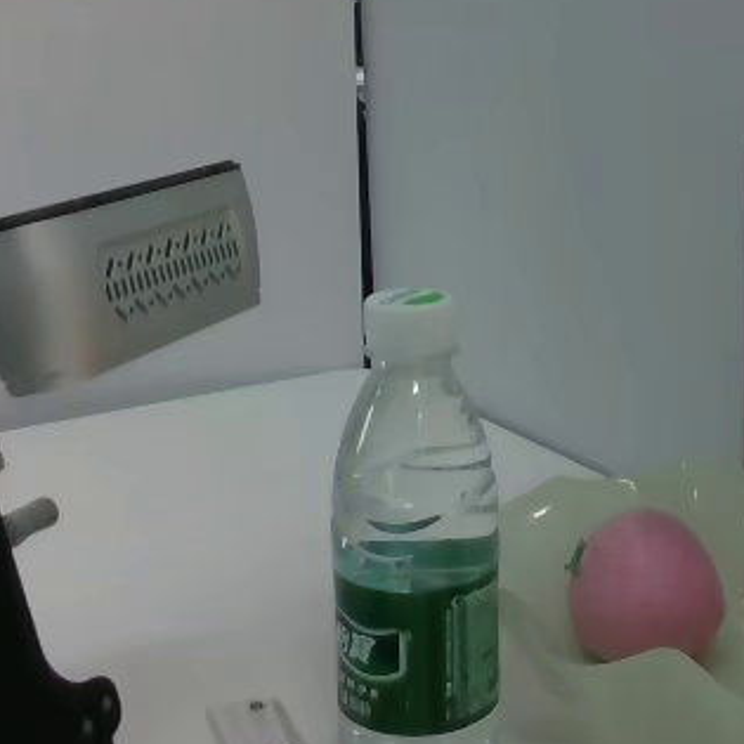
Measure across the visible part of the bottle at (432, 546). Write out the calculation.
Real span ≈ 5.7 cm
Edge pixels: (334, 546), (497, 546)
Apparent span = 497 - 334 = 163 px
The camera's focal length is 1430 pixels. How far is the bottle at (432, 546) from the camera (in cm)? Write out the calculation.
Depth = focal length × real span / apparent span = 1430 × 5.7 / 163 = 50.0 cm
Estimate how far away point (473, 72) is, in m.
0.890
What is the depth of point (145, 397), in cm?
99.3
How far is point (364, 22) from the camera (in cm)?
99.8
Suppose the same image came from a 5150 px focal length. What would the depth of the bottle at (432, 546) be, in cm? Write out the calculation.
Depth = focal length × real span / apparent span = 5150 × 5.7 / 163 = 180.1 cm
